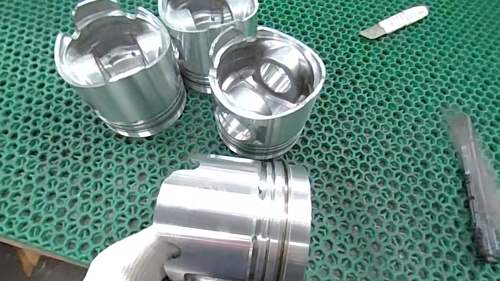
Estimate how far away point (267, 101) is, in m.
0.207
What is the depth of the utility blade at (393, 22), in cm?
36.0
